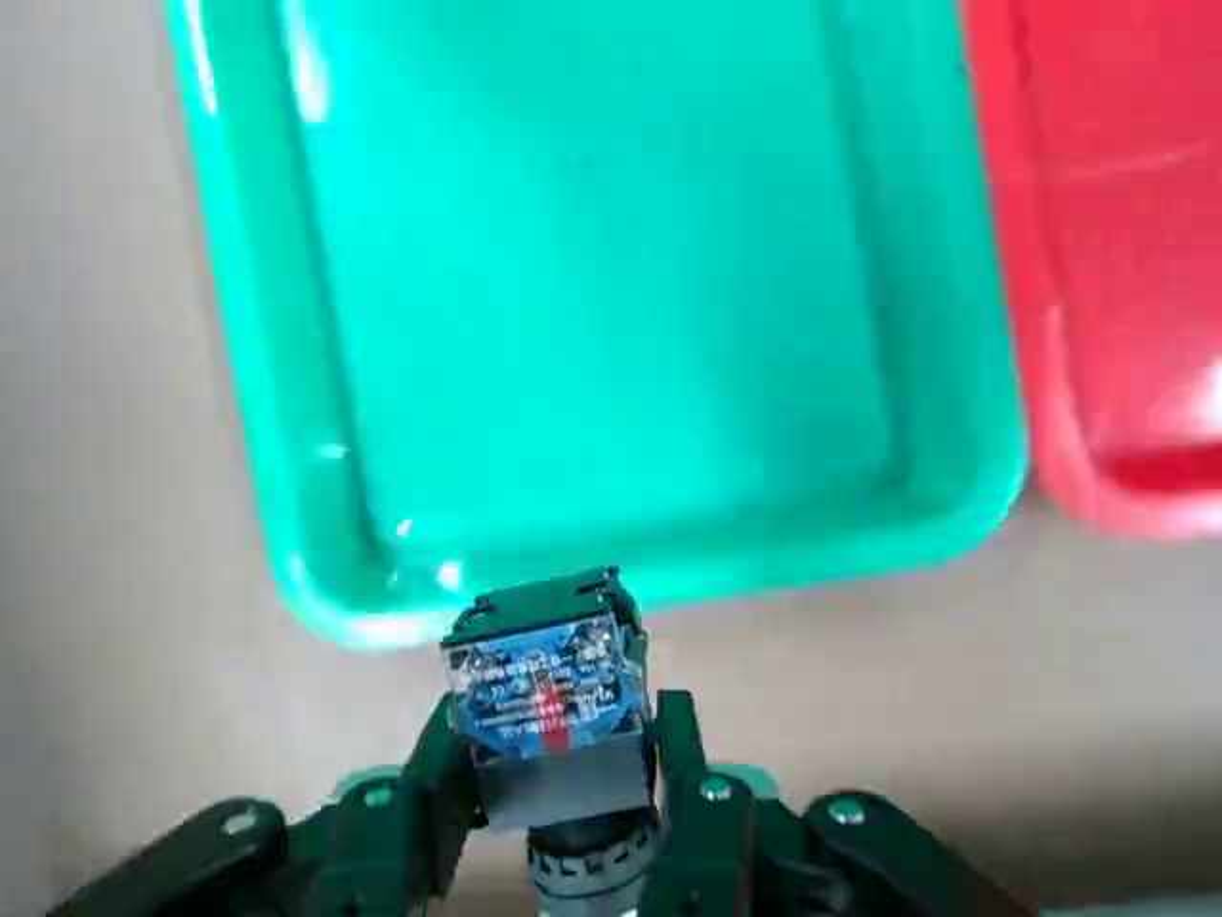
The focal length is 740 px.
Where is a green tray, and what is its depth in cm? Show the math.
Position in the image: (621, 281)
Edges: (227, 331), (988, 221)
Apparent size = √((988 − 227)² + (331 − 221)²) = 769 px
Actual size ≈ 26.5 cm
Distance = focal length × actual size ÷ apparent size = 740 × 26.5 ÷ 769 = 25.5 cm
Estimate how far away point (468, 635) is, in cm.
12.8
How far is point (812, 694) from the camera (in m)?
0.280
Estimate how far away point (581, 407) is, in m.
0.283
